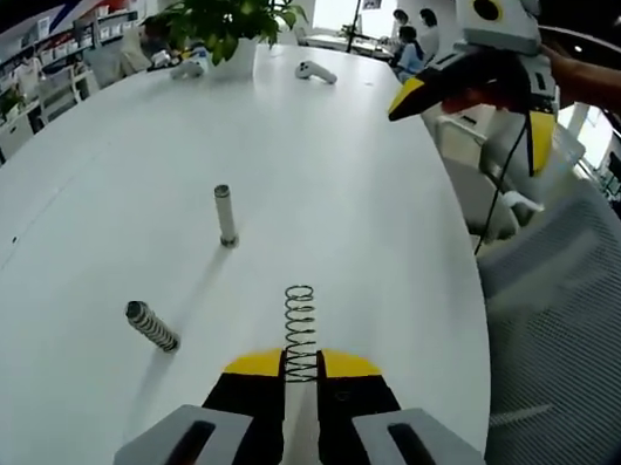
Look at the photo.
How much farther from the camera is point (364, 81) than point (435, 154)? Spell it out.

Thirty-four centimetres

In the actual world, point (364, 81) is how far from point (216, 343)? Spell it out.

Eighty-eight centimetres

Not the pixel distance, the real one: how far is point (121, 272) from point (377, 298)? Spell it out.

Twenty-two centimetres

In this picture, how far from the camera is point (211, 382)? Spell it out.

Thirteen centimetres

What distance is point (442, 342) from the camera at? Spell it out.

Seventeen centimetres

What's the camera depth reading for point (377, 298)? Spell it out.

Nineteen centimetres

